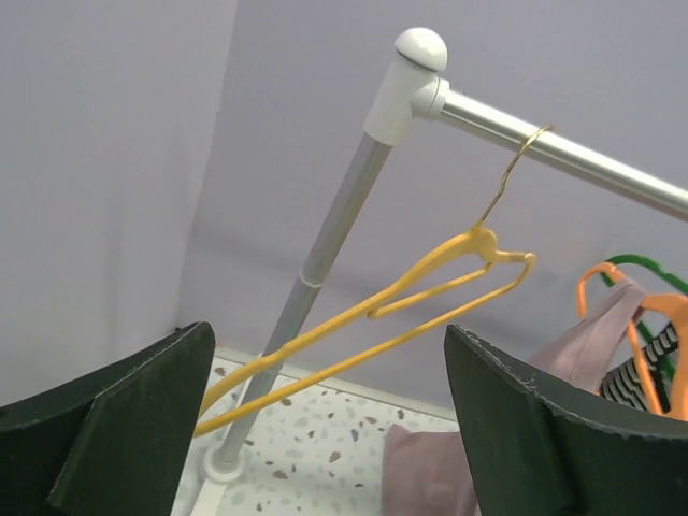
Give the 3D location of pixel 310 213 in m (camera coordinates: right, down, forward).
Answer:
(-0.054, -0.064, 0.560)

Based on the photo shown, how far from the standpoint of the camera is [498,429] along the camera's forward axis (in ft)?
0.31

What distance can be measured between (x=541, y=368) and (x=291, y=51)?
443 millimetres

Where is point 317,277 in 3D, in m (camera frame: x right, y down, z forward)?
(-0.026, 0.013, 0.330)

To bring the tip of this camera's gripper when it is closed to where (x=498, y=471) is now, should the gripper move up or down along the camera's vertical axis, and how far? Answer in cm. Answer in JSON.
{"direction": "down", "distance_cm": 2.4}

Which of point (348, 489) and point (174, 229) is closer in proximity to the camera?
point (174, 229)

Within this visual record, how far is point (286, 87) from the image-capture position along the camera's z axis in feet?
1.52

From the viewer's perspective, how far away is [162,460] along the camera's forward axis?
0.11 meters

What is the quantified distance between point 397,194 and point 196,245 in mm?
296

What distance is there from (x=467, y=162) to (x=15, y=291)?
45.2cm

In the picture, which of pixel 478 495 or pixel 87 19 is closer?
pixel 478 495

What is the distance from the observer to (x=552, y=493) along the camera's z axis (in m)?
0.07

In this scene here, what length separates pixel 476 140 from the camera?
1.621ft

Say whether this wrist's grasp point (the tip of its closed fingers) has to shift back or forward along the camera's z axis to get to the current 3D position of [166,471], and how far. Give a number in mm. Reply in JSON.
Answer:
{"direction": "back", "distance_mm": 40}

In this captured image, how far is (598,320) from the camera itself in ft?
1.42

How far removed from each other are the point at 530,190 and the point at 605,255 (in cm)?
15.9

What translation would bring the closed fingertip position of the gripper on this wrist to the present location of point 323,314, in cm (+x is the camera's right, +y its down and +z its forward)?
(-3.6, 6.0, 52.3)

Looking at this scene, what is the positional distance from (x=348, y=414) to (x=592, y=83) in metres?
0.58

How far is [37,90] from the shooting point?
18.4 centimetres

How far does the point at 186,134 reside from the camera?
410 mm

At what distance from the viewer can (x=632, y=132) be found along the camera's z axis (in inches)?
18.75

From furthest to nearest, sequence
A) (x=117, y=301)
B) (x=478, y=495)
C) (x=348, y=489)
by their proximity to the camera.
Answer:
(x=348, y=489)
(x=117, y=301)
(x=478, y=495)

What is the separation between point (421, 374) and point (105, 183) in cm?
60.8

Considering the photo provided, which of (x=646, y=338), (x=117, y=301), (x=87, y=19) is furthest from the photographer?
(x=646, y=338)

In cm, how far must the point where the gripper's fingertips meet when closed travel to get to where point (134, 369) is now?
6.7

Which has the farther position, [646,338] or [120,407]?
[646,338]

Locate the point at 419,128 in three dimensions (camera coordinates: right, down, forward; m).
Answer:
(0.080, -0.154, 0.486)
